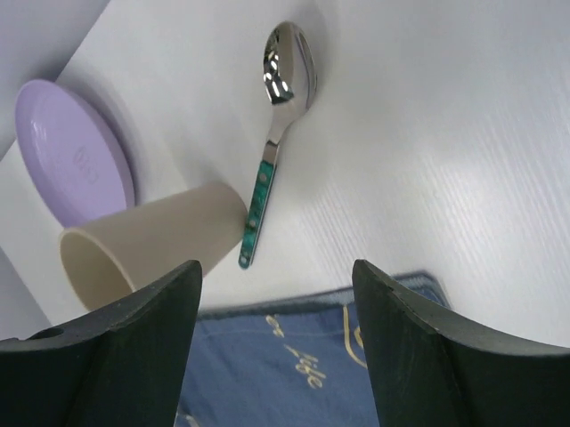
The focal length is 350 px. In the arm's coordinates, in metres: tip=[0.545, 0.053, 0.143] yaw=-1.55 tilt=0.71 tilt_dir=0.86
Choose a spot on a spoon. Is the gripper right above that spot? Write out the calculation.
Spoon: at (289, 76)
Spot straight below the gripper: (369, 187)
Gap right in the picture ≈ -0.047 m
Gap up in the picture ≈ 0.071 m
Picture right, in the arm's axes = (cos(yaw), sin(yaw)) = (cos(-1.55), sin(-1.55)) = (0.021, -1.000)
Picture up, in the arm's axes = (-sin(yaw), cos(yaw)) = (1.000, 0.021)
Move = gap right × picture right + gap up × picture up = -0.047 × (0.021, -1.000) + 0.071 × (1.000, 0.021) = (0.070, 0.048) m
Goal = tip + move = (0.545, 0.053) + (0.070, 0.048) = (0.615, 0.101) m
Length of the move = √(0.070² + 0.048²) = 0.085 m
Lined up (within 0.02 m)? 0.085 ≥ 0.02, so no
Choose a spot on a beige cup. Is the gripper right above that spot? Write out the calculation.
Beige cup: at (113, 255)
Spot straight below the gripper: (369, 187)
Gap right in the picture ≈ -0.104 m
Gap up in the picture ≈ -0.024 m
Picture right, in the arm's axes = (cos(yaw), sin(yaw)) = (cos(-1.55), sin(-1.55)) = (0.021, -1.000)
Picture up, in the arm's axes = (-sin(yaw), cos(yaw)) = (1.000, 0.021)
Move = gap right × picture right + gap up × picture up = -0.104 × (0.021, -1.000) + (-0.024) × (1.000, 0.021) = (-0.026, 0.103) m
Goal = tip + move = (0.545, 0.053) + (-0.026, 0.103) = (0.519, 0.156) m
Length of the move = √((-0.026)² + 0.103²) = 0.106 m
Lined up (within 0.02 m)? 0.106 ≥ 0.02, so no
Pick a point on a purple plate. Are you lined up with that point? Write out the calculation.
Purple plate: at (72, 153)
Spot straight below the gripper: (369, 187)
Gap right in the picture ≈ -0.361 m
Gap up in the picture ≈ -0.024 m, after correcting for the viewing angle (in raw pixels, the point is above the landing spot)
Picture right, in the arm's axes = (cos(yaw), sin(yaw)) = (cos(-1.55), sin(-1.55)) = (0.021, -1.000)
Picture up, in the arm's axes = (-sin(yaw), cos(yaw)) = (1.000, 0.021)
Move = gap right × picture right + gap up × picture up = -0.361 × (0.021, -1.000) + (-0.024) × (1.000, 0.021) = (-0.032, 0.360) m
Goal = tip + move = (0.545, 0.053) + (-0.032, 0.360) = (0.513, 0.413) m
Length of the move = √((-0.032)² + 0.360²) = 0.361 m
Lined up (within 0.02 m)? 0.361 ≥ 0.02, so no
